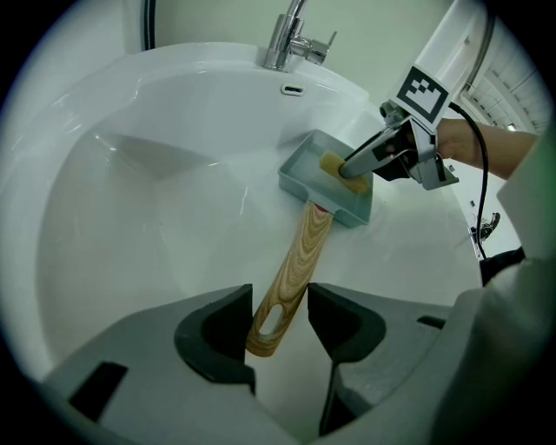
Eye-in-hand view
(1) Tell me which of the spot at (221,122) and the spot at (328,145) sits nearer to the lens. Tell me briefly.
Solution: The spot at (221,122) is closer.
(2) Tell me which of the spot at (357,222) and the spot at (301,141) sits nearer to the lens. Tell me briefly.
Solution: The spot at (357,222) is closer.
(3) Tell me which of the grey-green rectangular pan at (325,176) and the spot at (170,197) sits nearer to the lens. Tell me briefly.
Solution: The spot at (170,197) is closer.
